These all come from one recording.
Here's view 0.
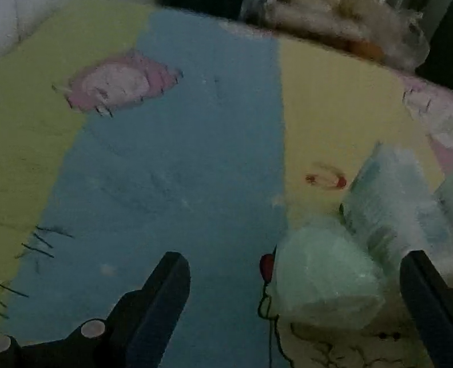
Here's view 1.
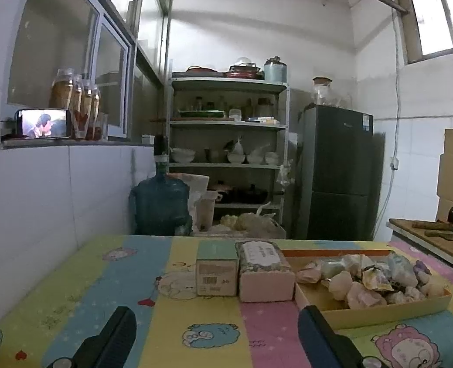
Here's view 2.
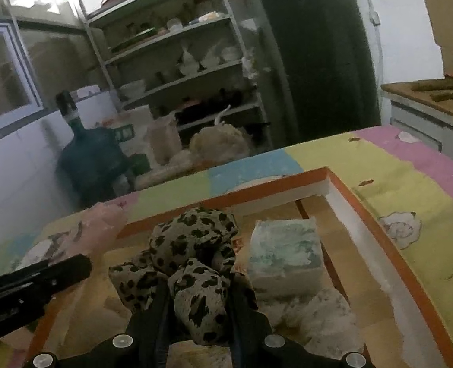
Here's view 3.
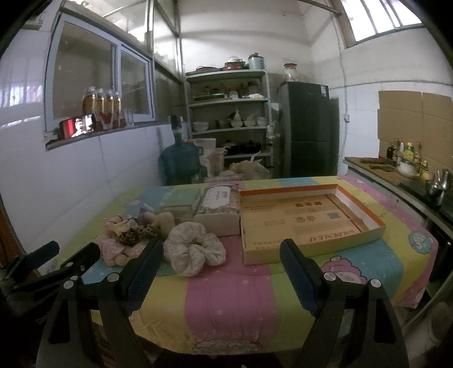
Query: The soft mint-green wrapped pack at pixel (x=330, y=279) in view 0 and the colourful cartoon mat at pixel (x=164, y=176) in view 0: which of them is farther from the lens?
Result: The colourful cartoon mat
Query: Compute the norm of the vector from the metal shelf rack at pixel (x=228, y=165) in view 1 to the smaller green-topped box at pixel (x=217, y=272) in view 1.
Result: 73.1 inches
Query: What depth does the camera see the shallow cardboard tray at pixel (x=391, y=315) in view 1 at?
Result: 12.4 inches
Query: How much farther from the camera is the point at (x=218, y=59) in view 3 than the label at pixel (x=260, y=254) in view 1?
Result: 58.5 inches
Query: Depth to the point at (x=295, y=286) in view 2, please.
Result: 6.3 inches
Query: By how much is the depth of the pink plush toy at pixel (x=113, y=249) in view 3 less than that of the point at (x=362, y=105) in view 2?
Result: 59.8 inches
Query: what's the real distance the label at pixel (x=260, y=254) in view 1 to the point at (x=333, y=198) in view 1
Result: 74.6 inches
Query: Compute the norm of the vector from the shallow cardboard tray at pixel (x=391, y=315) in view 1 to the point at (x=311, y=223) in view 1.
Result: 74.6 inches
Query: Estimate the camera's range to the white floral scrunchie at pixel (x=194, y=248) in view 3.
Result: 10.3 inches
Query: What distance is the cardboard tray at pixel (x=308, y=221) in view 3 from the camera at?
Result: 13.5 inches
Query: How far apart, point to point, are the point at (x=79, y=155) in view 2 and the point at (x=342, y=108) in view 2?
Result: 67.9 inches
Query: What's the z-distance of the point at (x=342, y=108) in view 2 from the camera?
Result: 70.3 inches
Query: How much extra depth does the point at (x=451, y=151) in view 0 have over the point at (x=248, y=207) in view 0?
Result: 2.6 inches
